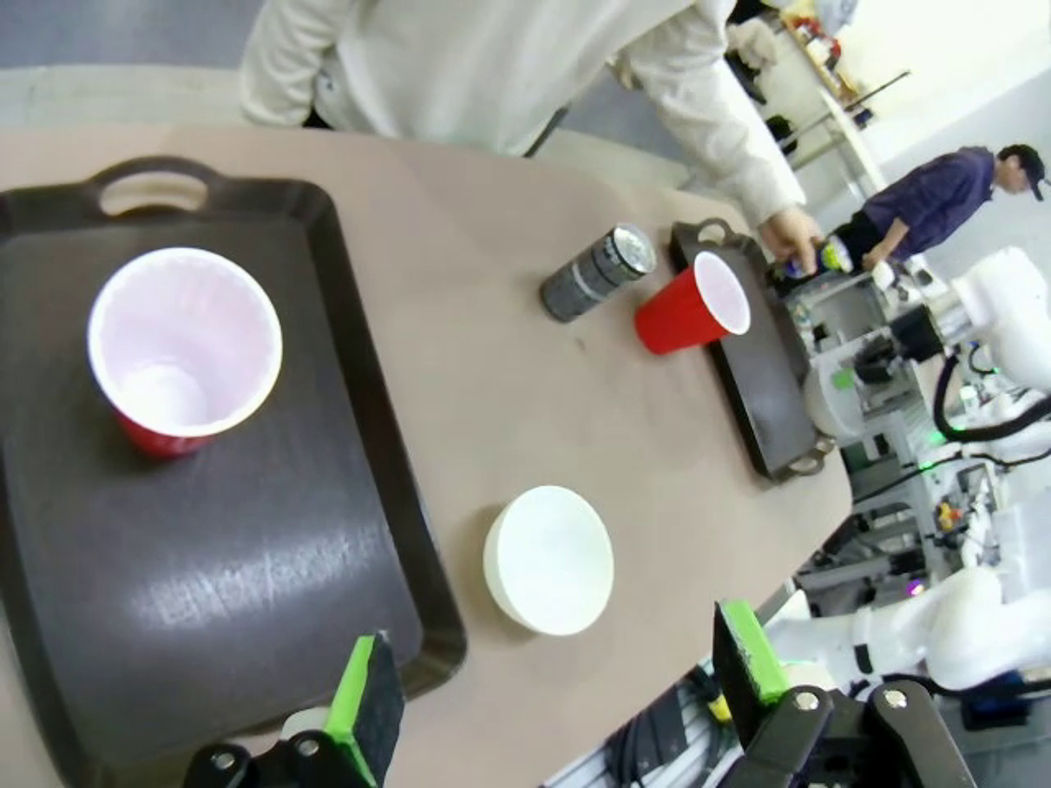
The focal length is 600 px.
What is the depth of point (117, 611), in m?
0.27
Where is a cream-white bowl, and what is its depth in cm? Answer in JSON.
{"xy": [549, 558], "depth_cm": 43.5}
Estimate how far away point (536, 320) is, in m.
0.57
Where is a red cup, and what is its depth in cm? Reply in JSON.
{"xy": [697, 301], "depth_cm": 59.3}
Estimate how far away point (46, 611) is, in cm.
24.5
